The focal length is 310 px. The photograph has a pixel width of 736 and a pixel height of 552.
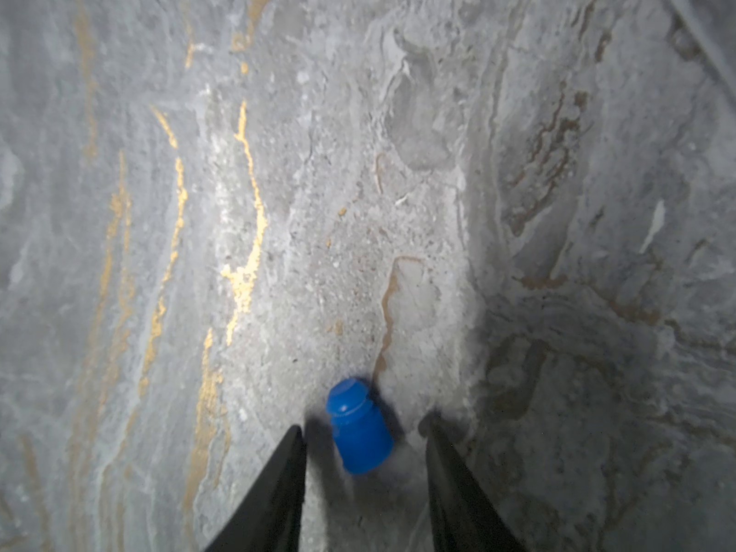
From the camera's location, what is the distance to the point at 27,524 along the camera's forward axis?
104 millimetres

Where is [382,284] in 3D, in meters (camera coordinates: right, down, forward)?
(0.004, 0.002, 0.093)

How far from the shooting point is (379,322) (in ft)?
0.312

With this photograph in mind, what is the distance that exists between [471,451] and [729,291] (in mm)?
92

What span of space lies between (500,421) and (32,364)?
14.7 cm

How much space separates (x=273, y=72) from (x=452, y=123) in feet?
0.169

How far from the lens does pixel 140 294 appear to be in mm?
93

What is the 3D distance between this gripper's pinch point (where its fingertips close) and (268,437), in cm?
3.3

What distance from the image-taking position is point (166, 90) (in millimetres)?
85

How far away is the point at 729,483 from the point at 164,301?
192 mm

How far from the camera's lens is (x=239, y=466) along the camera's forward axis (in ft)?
0.334

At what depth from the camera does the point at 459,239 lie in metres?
0.092

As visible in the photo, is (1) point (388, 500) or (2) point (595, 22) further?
(1) point (388, 500)

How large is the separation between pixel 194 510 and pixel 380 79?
0.139m

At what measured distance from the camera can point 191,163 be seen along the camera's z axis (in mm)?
88

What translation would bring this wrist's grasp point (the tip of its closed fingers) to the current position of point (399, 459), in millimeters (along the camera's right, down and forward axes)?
(9, 7, 6)

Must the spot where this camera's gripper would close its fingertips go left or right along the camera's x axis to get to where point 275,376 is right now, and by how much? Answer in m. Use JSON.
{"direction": "left", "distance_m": 0.030}

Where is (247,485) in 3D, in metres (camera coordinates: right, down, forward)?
(-0.040, 0.064, 0.103)

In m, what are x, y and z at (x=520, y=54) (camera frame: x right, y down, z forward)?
(0.042, -0.057, 0.084)

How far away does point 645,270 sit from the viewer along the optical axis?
0.094 m

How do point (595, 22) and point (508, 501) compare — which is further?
point (508, 501)

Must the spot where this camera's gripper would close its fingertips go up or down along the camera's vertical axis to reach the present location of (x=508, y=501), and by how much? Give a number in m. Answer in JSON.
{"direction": "down", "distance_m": 0.021}

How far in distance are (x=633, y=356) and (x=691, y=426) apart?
0.102 feet

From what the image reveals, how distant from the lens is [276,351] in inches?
3.78
